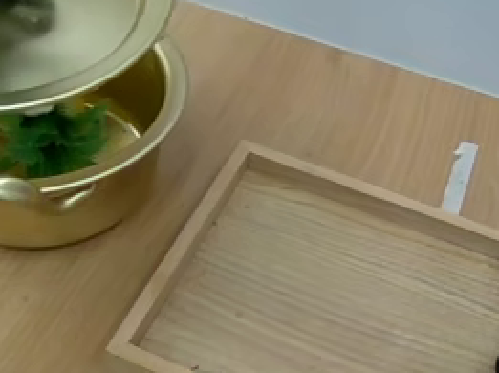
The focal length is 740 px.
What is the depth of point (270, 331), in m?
0.38
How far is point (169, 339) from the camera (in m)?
0.37
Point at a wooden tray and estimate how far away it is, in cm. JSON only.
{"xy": [299, 297], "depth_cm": 39.1}
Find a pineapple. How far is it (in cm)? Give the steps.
Pixel: (54, 138)
Endpoints: (5, 143), (108, 139)
Apparent size = sqrt((108 - 5)**2 + (143 - 139)**2) = 103 px
Real size ~ 5.6 cm
Distance = focal length * real size / apparent size = 740 * 5.6 / 103 = 40.2 cm
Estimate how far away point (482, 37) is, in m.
0.51
